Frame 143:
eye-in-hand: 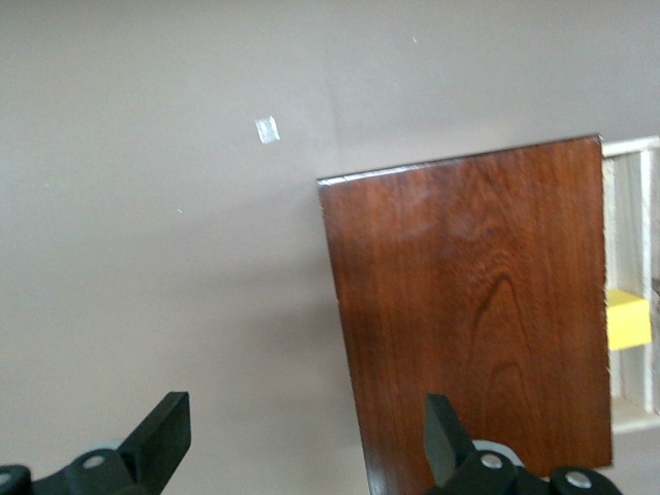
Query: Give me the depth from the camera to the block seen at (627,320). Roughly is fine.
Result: 428 mm
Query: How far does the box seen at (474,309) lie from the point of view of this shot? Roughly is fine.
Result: 378 mm
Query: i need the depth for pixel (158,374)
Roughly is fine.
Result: 604 mm
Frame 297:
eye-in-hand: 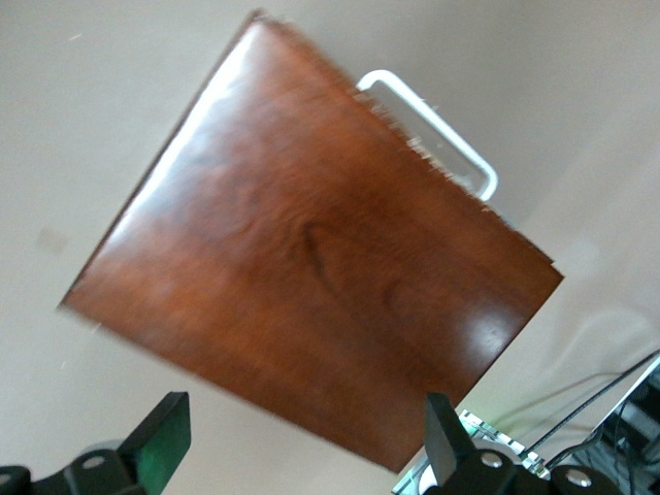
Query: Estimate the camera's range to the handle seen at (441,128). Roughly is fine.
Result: 520 mm
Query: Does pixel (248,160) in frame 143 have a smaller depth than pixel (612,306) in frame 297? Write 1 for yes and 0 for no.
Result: 1
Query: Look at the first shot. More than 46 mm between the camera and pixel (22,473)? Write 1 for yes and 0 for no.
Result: 1
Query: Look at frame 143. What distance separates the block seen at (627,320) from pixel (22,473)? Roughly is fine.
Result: 515 mm
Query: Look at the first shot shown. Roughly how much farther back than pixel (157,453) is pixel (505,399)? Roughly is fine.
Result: 274 mm
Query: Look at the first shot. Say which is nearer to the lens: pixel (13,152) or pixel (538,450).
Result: Pixel (538,450)
